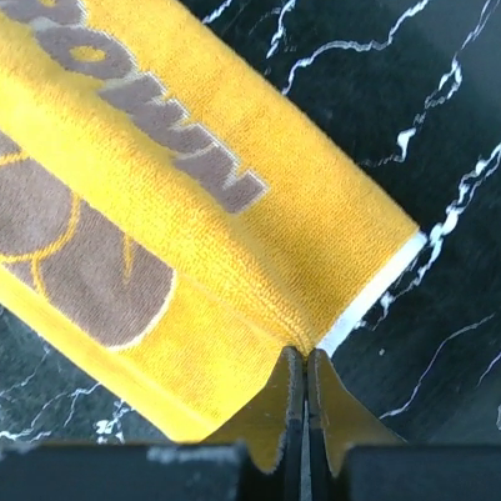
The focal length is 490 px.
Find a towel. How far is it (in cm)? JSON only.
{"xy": [108, 169], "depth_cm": 16.7}
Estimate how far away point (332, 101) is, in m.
0.216
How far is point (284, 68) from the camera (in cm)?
21.6
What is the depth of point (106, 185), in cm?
16.8
